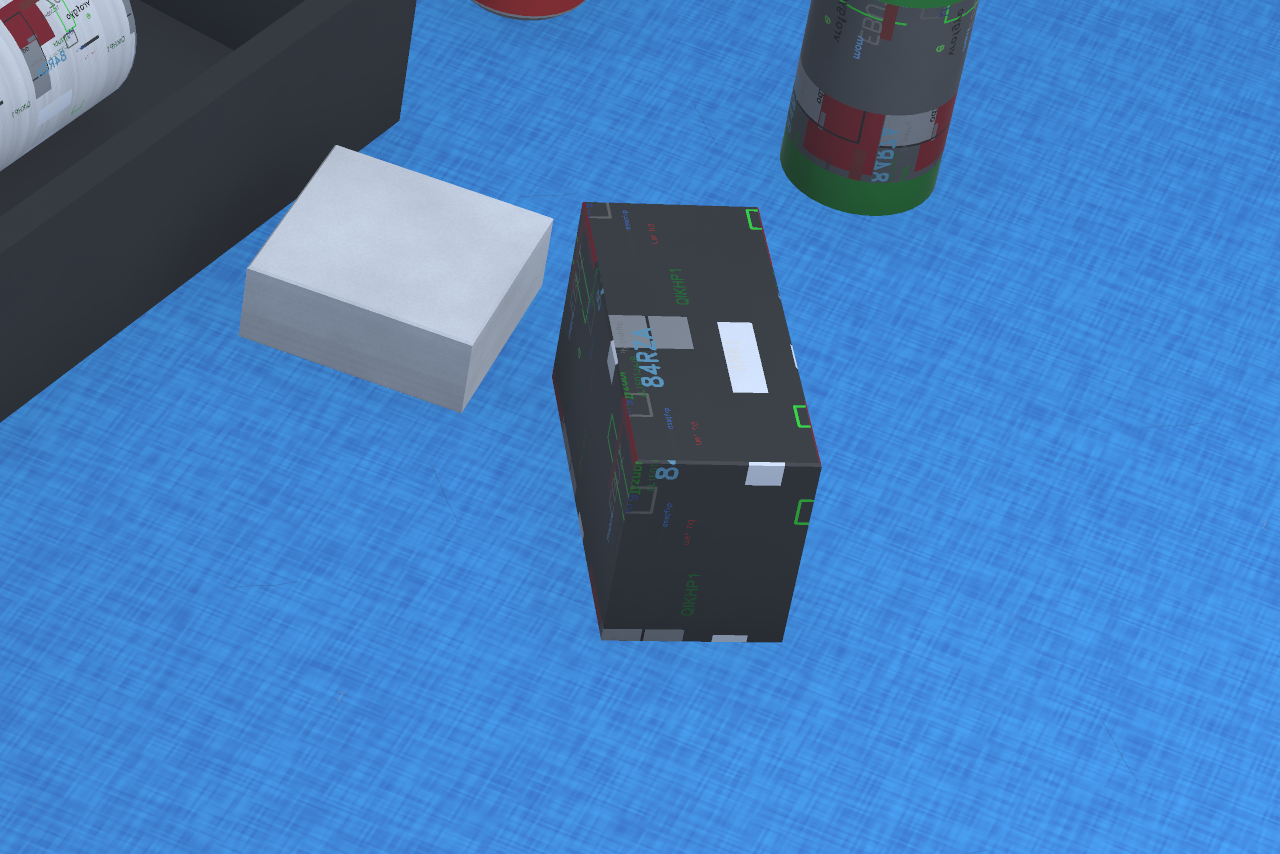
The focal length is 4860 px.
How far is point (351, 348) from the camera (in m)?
1.618
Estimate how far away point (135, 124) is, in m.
1.590
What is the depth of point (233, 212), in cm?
165.7
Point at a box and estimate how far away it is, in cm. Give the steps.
Position in the image: (683, 424)
Opposite edges: (646, 204), (727, 641)
Size in the image = √((727 - 646)² + (641 - 204)²) = 444 px
Real size ≈ 14.9 cm
Distance = focal length × real size / size in the image = 4860 × 14.9 / 444 = 163.1 cm
